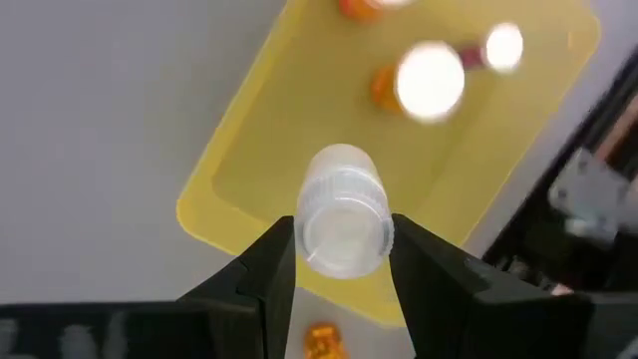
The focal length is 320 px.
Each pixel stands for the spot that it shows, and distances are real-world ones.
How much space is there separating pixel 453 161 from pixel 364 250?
213 millimetres

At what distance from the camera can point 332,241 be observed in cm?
9.9

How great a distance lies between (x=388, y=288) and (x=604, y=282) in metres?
0.16

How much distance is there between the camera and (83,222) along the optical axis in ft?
0.87

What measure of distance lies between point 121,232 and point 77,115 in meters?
0.10

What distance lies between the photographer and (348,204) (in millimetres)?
96

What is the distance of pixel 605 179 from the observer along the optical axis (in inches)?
11.27

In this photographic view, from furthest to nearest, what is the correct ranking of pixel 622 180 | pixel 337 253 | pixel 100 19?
pixel 622 180
pixel 100 19
pixel 337 253

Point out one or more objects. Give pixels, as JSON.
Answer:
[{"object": "clear bottle", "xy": [343, 209]}]

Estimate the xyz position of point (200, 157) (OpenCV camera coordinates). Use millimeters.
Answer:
(-94, -16, 264)

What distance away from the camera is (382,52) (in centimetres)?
25.7

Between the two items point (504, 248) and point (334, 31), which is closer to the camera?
point (334, 31)

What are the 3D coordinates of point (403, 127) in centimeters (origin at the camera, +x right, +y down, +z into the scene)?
(7.2, -4.2, 27.3)

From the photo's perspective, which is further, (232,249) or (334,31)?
(232,249)

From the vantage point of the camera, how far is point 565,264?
0.875 feet

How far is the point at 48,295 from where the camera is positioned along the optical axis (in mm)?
277

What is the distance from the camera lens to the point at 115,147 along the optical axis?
255mm

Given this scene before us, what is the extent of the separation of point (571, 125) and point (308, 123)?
0.773 feet
